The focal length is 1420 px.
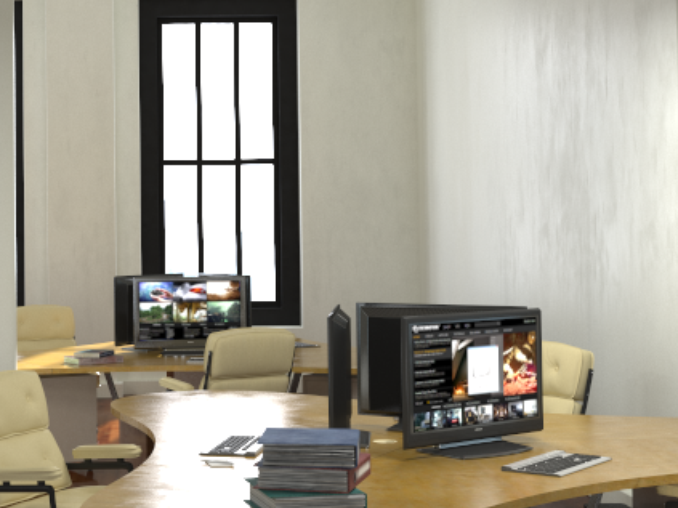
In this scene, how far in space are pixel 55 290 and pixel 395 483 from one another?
29.5ft

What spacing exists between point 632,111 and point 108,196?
6.74 meters

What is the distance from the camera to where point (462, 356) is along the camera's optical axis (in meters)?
5.76

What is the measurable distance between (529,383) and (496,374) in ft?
0.68

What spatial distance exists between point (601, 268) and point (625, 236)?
1.55 feet

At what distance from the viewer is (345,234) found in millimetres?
14210

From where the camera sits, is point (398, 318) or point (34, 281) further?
point (34, 281)

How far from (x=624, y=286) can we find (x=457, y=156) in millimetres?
4332

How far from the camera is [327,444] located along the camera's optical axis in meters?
4.49

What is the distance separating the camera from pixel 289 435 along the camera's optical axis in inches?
184

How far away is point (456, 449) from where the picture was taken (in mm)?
5741

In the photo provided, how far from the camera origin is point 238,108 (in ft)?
47.1

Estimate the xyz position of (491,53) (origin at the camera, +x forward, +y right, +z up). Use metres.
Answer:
(11.25, 1.17, 1.56)

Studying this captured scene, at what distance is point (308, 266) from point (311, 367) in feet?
16.5

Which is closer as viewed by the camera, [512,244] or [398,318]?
[398,318]

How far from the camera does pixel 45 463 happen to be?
6.16m

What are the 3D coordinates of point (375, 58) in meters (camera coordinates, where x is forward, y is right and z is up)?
(14.22, 0.35, 1.95)

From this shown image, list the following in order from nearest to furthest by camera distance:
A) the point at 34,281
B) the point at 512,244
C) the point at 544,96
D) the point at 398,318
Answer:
the point at 398,318 → the point at 544,96 → the point at 512,244 → the point at 34,281

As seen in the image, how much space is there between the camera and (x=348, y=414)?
19.6ft

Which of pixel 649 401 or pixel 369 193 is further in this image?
pixel 369 193

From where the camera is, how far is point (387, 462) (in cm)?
554

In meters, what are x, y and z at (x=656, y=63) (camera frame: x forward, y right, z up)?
(7.74, 1.65, 1.01)

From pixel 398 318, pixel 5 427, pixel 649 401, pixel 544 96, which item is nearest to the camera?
pixel 5 427
